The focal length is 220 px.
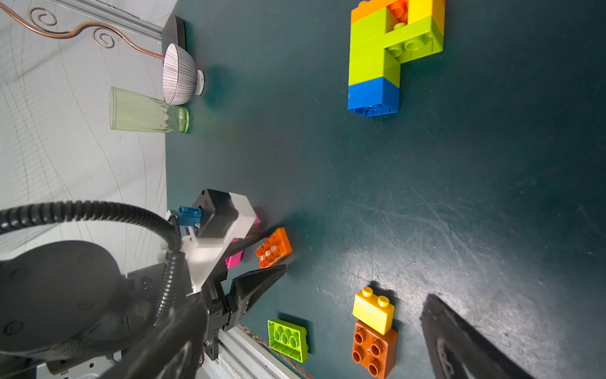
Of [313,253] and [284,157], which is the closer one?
[313,253]

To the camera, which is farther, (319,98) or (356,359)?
(319,98)

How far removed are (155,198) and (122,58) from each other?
0.402 meters

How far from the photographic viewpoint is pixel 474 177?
151 millimetres

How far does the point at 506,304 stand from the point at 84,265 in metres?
0.278

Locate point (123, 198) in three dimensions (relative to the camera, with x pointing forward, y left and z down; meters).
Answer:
(0.674, 0.528, 0.024)

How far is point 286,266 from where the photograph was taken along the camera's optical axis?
295mm

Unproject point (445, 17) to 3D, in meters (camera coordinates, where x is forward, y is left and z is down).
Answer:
(0.161, -0.109, -0.123)

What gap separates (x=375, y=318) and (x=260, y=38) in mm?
375

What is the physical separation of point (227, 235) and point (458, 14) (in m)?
0.256

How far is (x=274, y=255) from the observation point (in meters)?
0.294

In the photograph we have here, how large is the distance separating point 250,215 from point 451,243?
17.7 cm

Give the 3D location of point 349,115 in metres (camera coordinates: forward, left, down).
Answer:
(0.224, -0.049, -0.071)

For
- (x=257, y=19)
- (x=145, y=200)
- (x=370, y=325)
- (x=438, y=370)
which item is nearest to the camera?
(x=438, y=370)

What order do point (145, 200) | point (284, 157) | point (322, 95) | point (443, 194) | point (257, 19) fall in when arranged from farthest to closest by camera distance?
point (145, 200), point (257, 19), point (284, 157), point (322, 95), point (443, 194)

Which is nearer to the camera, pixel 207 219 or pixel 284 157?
pixel 207 219

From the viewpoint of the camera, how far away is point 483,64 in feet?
0.478

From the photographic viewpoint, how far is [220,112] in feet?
1.428

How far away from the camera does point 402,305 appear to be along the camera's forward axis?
19.0cm

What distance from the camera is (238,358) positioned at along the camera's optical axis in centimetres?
38.7

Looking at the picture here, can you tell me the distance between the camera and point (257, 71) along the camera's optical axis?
0.344 metres

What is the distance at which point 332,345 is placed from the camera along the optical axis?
0.807 ft

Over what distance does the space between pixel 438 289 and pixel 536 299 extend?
55 millimetres
